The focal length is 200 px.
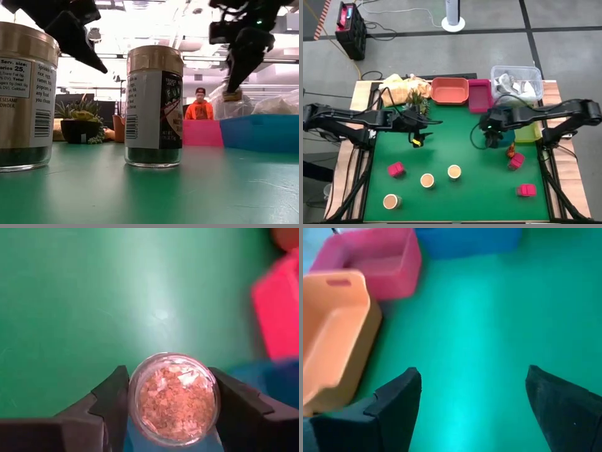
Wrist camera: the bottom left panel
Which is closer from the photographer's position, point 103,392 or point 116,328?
point 103,392

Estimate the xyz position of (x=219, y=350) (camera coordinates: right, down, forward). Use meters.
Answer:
(0.082, 0.013, 0.238)

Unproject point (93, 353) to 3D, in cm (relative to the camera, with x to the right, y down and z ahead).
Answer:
(-6.1, 1.5, 22.1)

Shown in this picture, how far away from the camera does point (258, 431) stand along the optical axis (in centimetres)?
6.1

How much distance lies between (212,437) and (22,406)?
0.681ft

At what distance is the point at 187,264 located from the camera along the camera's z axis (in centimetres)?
24.0

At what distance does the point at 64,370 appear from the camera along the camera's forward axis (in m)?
0.216

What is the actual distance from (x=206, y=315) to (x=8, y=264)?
0.228 metres

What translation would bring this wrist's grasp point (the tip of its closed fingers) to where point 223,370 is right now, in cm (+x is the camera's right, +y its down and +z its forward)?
(7.7, 1.7, 12.8)

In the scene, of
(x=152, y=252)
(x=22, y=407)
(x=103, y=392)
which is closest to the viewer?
(x=103, y=392)

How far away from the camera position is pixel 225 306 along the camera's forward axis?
9.54 inches

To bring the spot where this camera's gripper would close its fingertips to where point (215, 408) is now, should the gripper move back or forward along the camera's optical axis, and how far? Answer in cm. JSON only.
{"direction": "back", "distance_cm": 2.7}

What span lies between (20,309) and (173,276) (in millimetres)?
174

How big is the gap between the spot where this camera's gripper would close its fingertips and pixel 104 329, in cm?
13.4

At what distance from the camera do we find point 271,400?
67 mm

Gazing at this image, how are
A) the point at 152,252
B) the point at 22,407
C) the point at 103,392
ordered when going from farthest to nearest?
the point at 152,252 → the point at 22,407 → the point at 103,392

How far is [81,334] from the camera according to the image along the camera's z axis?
0.221 meters

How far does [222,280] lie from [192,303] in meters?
0.048

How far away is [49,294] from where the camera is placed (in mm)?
220

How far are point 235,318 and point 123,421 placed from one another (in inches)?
7.96

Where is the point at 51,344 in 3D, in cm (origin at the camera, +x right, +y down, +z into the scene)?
(-10.6, 0.4, 21.7)

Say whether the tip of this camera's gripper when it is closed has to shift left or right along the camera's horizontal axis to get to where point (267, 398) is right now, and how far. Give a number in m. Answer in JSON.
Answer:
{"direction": "right", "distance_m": 0.030}

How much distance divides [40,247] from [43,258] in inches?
0.52

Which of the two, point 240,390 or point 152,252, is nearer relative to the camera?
point 240,390

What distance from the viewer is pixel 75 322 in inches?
8.70

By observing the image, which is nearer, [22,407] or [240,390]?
[240,390]

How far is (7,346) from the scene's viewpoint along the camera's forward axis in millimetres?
211
